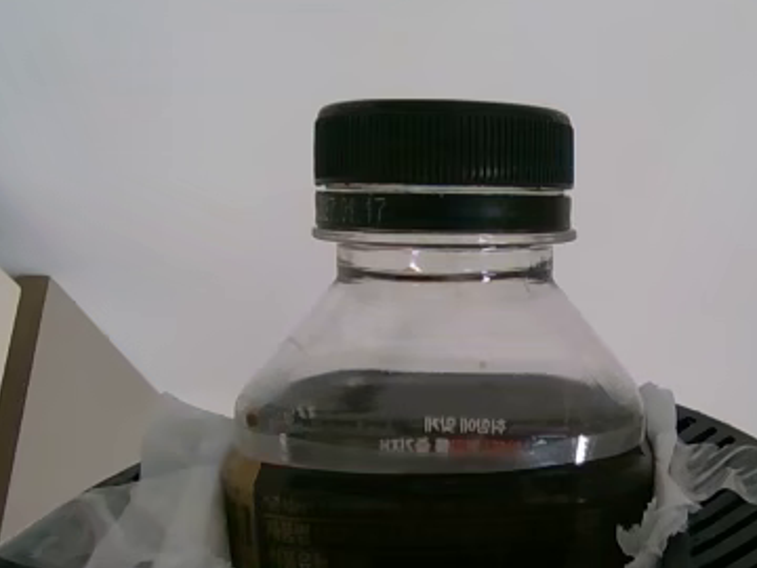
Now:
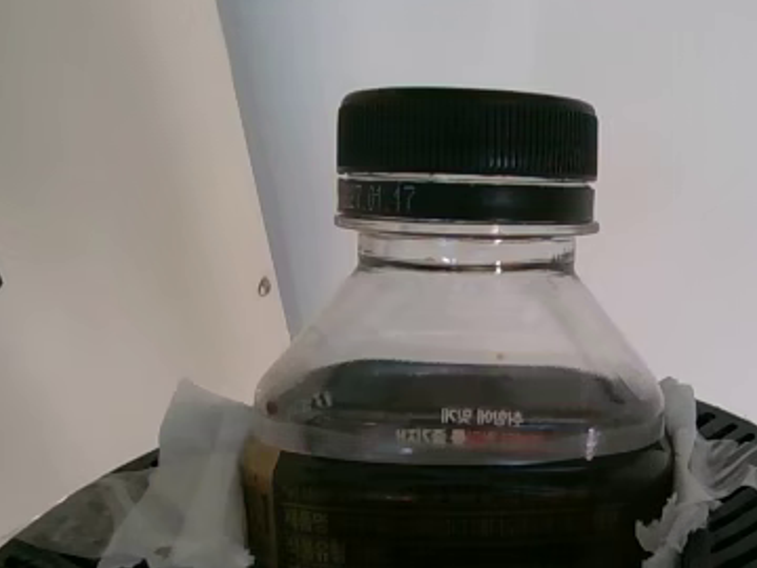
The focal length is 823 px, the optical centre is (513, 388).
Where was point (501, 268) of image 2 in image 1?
moved
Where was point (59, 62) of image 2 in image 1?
out of view
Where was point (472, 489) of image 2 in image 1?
moved
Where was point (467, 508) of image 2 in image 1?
moved
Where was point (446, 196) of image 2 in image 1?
moved
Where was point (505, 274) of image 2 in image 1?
moved
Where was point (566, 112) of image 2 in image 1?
on the gripper
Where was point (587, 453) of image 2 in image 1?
moved
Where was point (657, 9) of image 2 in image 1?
out of view
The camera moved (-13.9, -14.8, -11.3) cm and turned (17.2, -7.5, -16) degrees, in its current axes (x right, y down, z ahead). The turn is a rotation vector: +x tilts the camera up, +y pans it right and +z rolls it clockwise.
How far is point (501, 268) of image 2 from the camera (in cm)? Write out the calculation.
Match in image 1: it moved, so can't triangulate
Estimated depth ≈ 10.4 cm
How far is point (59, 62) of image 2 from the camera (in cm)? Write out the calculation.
Match in image 1: out of view, so can't triangulate
Estimated depth ≈ 36.1 cm
